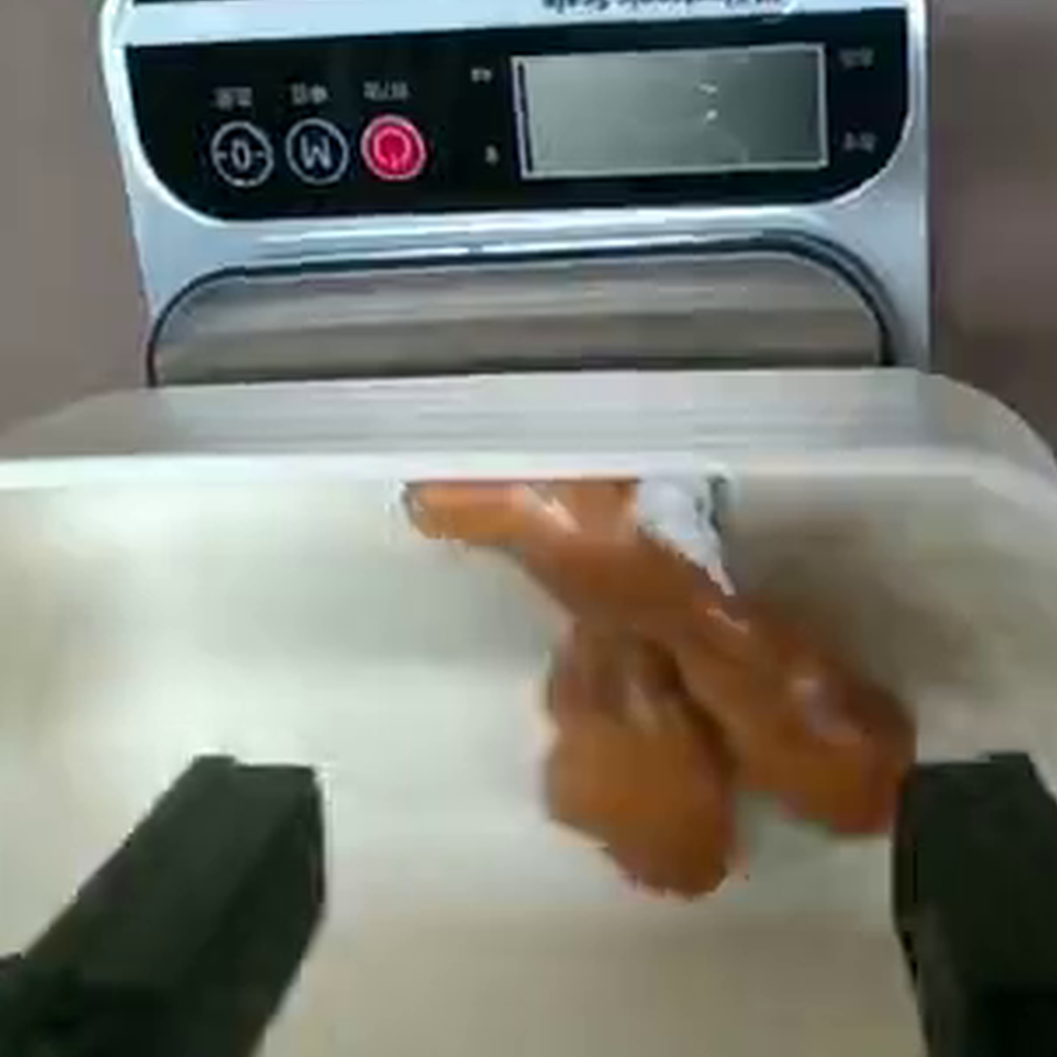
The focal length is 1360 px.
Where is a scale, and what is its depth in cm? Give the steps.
Position in the image: (533, 141)
Edges: (119, 151), (924, 129)
Size in the image = √((924 − 119)² + (151 − 129)²) = 805 px
True size ≈ 14.6 cm
Distance from the camera = focal length × true size ÷ size in the image = 1360 × 14.6 ÷ 805 = 24.7 cm
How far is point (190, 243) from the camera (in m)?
0.252
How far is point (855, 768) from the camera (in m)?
0.228
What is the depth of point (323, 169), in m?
0.246
